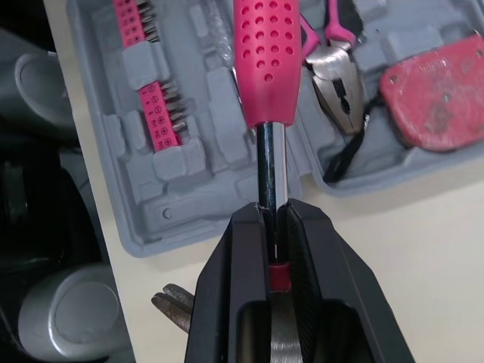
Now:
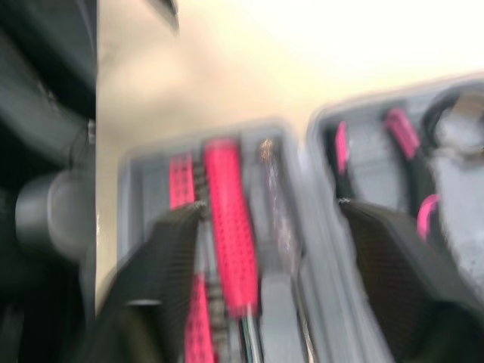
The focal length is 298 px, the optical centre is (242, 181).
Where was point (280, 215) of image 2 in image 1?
[217, 22]
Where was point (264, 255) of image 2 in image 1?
[207, 57]
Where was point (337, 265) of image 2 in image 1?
hidden
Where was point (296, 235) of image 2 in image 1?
[231, 34]
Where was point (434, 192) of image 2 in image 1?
out of view
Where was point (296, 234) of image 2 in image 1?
[231, 34]
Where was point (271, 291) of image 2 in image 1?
[215, 80]
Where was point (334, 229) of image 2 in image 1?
hidden
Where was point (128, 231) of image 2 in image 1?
[90, 60]
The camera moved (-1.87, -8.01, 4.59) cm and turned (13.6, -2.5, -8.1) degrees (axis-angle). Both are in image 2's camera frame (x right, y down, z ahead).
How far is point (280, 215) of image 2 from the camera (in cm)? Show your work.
Match in image 1: (217, 22)
Lens distortion: small
Corrected for the turn = (217, 22) rotated by (-13.6, 2.5, 8.1) degrees = (248, 103)
Shift in y = 103 − 215 = -112 px
Pixels from centre = 103 − 181 = -78 px
Depth = (focal length × move down − pixels from centre × move ahead) / shift = (298 × (-8.01) − (-78) × 4.59) / (-112) = (-2386.98 − (-358.02)) / (-112) = -2028.96 / (-112) = 18.1 cm
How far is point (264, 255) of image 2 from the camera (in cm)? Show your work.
Match in image 1: (207, 57)
Lens distortion: small
Corrected for the turn = (207, 57) rotated by (-13.6, 2.5, 8.1) degrees = (234, 131)
Shift in y = 131 − 255 = -124 px
Pixels from centre = 131 − 181 = -50 px
Depth = (focal length × move down − pixels from centre × move ahead) / shift = (298 × (-8.01) − (-50) × 4.59) / (-124) = (-2386.98 − (-229.5)) / (-124) = -2157.48 / (-124) = 17.4 cm
